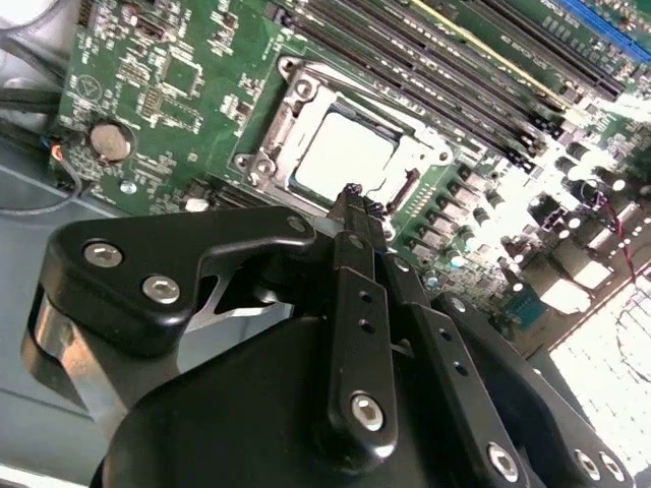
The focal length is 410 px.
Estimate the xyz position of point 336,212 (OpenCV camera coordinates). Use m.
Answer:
(0.005, -0.011, 0.153)

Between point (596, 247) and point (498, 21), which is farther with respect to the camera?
point (596, 247)

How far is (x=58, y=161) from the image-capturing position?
202mm

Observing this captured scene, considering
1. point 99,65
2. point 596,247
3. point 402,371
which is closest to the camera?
point 402,371

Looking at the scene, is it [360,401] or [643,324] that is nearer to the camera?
[360,401]

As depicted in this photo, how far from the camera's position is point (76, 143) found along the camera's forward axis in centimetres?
21.7

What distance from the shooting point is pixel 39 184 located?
22.3cm

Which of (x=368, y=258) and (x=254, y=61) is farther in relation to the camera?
(x=254, y=61)

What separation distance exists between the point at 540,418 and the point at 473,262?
0.575ft

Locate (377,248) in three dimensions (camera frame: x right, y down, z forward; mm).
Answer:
(17, 2, 127)

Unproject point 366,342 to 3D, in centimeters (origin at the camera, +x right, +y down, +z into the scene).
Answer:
(0.8, 1.9, 7.8)

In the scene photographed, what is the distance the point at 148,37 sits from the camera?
0.191 metres

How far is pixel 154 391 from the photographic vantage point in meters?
0.060

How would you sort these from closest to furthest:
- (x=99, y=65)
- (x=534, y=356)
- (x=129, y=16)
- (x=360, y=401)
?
(x=360, y=401) < (x=129, y=16) < (x=99, y=65) < (x=534, y=356)

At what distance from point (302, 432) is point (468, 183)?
0.618 ft

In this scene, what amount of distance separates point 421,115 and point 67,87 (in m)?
0.182

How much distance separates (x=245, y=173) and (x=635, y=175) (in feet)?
0.710

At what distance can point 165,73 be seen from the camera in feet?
0.656

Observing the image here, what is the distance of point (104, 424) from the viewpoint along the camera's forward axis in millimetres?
66

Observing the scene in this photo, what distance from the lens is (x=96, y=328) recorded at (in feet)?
0.226

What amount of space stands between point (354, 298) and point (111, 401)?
50 mm

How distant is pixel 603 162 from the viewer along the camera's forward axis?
8.62 inches
